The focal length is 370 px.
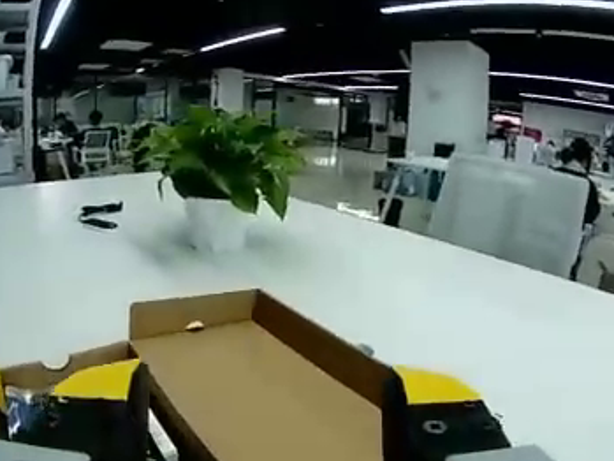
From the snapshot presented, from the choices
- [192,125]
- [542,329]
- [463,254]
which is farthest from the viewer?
[463,254]

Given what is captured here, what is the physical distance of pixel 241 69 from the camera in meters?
4.853

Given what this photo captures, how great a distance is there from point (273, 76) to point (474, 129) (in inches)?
116.42

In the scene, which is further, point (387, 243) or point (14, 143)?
point (14, 143)

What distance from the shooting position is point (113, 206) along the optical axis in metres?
1.064

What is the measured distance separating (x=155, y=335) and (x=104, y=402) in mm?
284

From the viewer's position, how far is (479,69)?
455.7cm

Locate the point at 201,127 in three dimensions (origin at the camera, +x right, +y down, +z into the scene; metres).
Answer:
(-0.211, -0.208, 0.704)

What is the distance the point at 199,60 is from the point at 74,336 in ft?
17.048

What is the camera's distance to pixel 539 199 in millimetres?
875

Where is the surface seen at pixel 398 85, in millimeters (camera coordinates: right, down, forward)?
(1380, -2057, 4958)

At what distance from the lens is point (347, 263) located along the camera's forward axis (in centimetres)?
82.3

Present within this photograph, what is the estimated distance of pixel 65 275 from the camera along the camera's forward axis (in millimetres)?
607

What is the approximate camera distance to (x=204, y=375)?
0.973ft

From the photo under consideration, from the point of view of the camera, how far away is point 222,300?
0.393 meters

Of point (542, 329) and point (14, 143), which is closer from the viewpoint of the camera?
point (542, 329)

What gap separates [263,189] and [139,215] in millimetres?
518
